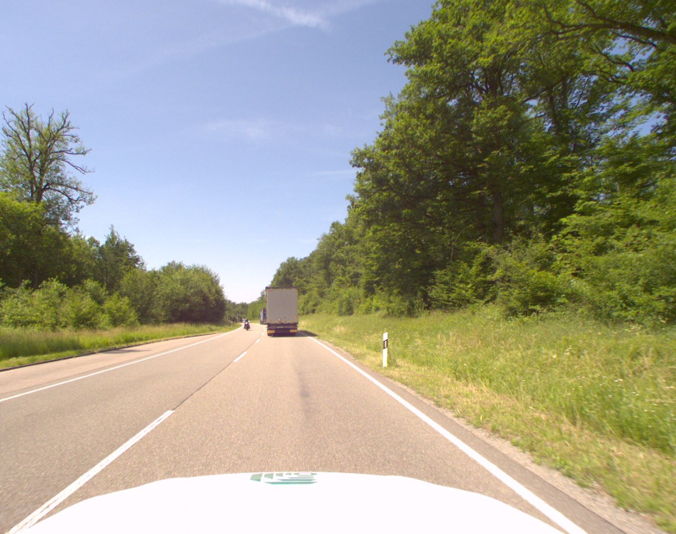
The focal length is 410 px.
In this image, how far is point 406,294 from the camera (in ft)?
109

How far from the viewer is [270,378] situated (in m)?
9.99

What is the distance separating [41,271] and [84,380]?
144 ft

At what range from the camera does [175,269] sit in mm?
67030

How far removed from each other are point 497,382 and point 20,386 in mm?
10999

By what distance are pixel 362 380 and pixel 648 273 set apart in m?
7.99

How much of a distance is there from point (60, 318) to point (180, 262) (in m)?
37.8

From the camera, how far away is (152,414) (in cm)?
610

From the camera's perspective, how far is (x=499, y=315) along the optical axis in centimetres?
1833

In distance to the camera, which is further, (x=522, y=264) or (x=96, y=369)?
(x=522, y=264)

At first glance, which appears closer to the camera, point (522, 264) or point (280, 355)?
point (280, 355)

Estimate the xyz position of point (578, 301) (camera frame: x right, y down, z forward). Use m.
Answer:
(8.16, 1.29, 15.76)

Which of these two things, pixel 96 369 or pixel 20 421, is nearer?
pixel 20 421

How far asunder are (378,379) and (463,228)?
23077 mm

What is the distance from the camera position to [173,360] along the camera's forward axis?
14.8m

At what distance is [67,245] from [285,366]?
5563cm

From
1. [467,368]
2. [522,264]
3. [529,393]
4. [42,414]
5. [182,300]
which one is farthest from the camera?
[182,300]

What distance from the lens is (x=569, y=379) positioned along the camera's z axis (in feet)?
23.7

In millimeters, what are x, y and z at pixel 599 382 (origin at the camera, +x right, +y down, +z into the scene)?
(4311, 1961, 7499)

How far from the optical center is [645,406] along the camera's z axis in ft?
19.6

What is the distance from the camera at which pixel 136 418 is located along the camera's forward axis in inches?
230

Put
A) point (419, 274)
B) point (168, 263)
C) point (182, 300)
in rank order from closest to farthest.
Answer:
point (419, 274), point (182, 300), point (168, 263)

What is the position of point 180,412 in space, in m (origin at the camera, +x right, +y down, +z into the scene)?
(-2.59, 2.35, 6.24)
